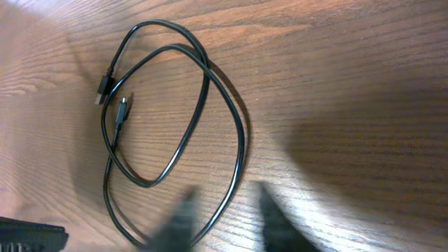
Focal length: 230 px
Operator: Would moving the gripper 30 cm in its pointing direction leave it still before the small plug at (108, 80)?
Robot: No
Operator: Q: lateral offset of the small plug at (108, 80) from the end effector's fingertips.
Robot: Left 12.6 cm
